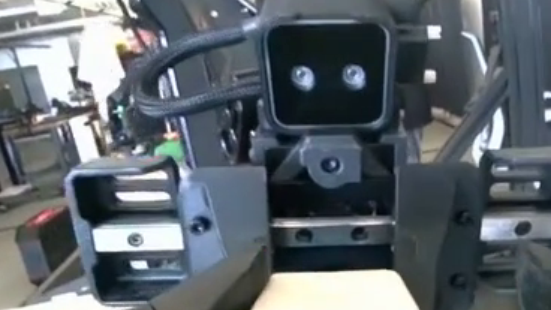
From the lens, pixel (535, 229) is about one hundred fifty-six millimetres away.
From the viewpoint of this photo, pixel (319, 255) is one hundred sixty-seven millimetres away.
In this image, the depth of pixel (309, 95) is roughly one hundred sixty-seven millimetres.
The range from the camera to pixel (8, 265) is three thousand seven hundred sixty-two millimetres.
